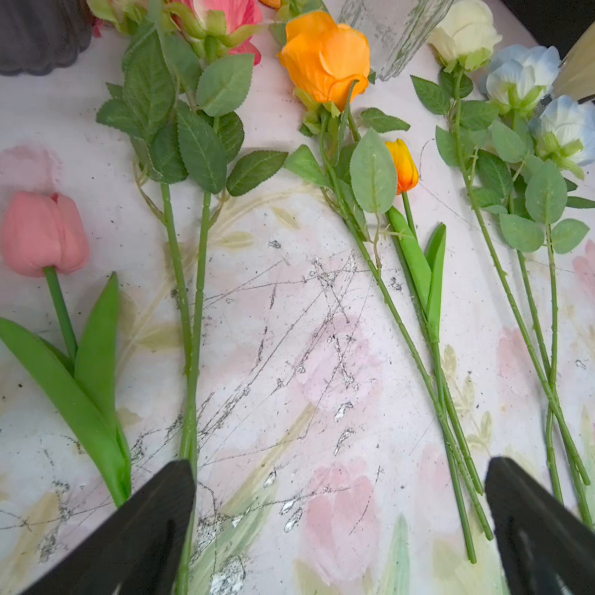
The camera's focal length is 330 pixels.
Does aligning the hand with the pink rose stems seen at (189, 330) involve moving right? (Y/N)
Answer: N.
Would the pink rose stems seen at (189, 330) remain out ahead of the end effector after it moves 22 cm forward? (Y/N)
Answer: N.
